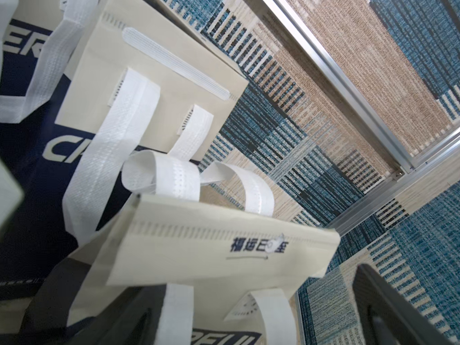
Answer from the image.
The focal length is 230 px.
Operator: Give me the longest visible dimension of the white strap @ (115, 141). [millimetres]
Robot: It's about 113mm long.
Operator: Can you tell how far the white strap @ (115, 141) is from the camera (millimetres)?
Robot: It's 152mm away.
